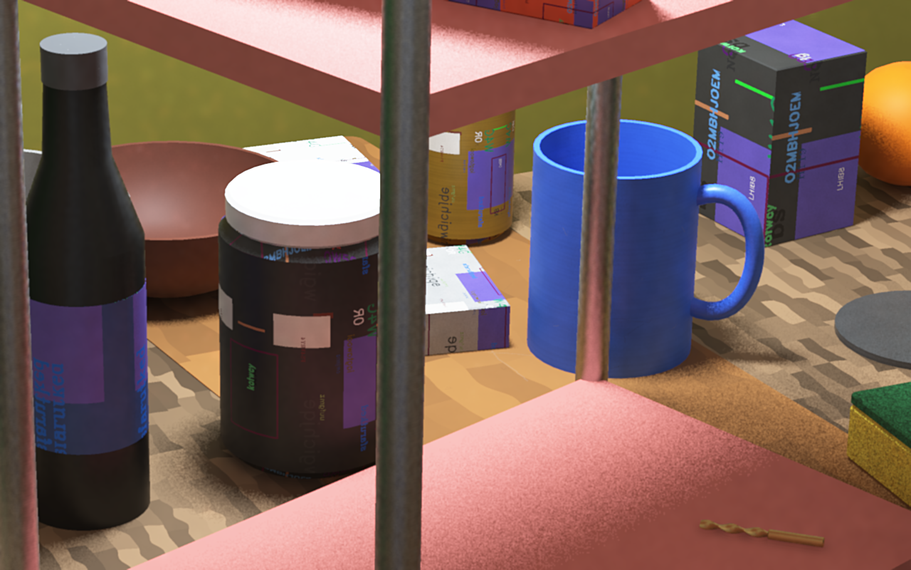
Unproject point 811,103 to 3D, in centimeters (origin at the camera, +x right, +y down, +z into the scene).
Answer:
(20.7, -10.5, 168.5)

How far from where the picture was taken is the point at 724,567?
4.303ft

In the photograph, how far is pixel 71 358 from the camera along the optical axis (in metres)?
1.329

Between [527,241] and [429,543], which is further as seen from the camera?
[527,241]

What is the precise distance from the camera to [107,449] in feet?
4.434

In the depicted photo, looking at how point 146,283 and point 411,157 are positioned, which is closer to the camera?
point 411,157

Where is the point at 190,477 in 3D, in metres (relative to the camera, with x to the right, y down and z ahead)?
(-0.130, 0.094, 1.418)

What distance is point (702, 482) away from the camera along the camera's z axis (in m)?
1.389

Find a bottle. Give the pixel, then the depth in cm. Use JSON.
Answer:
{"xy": [85, 303], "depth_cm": 131.9}

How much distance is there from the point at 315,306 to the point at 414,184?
38.7cm

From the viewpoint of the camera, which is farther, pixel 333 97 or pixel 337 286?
pixel 337 286

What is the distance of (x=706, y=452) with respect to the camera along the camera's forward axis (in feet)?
4.652

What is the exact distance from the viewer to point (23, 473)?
1224 millimetres

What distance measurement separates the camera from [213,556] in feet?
4.298

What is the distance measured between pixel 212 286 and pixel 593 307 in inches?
9.40

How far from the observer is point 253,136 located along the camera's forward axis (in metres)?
2.068

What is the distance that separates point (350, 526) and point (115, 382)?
0.128m

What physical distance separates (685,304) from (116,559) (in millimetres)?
363
